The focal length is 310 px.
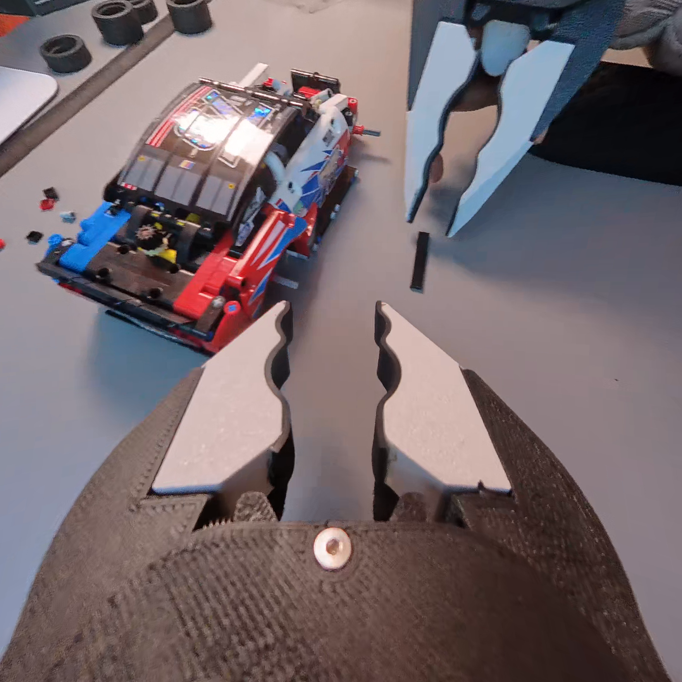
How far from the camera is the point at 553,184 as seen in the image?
0.251m

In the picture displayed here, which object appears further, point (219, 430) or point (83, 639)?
point (219, 430)

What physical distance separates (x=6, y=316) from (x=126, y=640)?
255 millimetres

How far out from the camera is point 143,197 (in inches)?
6.58

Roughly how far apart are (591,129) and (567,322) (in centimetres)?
16.9

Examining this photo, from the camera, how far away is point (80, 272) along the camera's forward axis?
0.530ft

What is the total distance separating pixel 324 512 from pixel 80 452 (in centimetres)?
13.7

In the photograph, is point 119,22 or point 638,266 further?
point 119,22

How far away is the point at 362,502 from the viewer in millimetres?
162

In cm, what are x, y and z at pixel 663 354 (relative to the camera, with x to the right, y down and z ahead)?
(19.6, 0.8, 19.5)

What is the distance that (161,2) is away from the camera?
36.4 centimetres

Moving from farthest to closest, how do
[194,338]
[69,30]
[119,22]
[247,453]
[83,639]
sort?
1. [69,30]
2. [119,22]
3. [194,338]
4. [247,453]
5. [83,639]

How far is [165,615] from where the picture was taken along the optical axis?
0.142 feet

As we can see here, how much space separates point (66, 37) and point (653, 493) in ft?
1.991

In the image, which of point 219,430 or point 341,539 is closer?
point 341,539

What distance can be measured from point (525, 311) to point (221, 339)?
188 millimetres

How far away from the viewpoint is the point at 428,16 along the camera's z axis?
16.4 centimetres

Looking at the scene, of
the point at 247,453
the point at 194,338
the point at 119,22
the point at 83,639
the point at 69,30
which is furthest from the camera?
the point at 69,30

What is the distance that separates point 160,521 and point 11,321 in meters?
0.235

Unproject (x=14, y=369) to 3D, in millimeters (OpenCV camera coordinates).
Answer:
(-200, 17, 187)

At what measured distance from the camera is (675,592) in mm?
149

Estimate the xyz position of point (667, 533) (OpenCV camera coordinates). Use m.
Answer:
(0.159, 0.094, 0.158)

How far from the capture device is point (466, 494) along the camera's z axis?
0.063 m
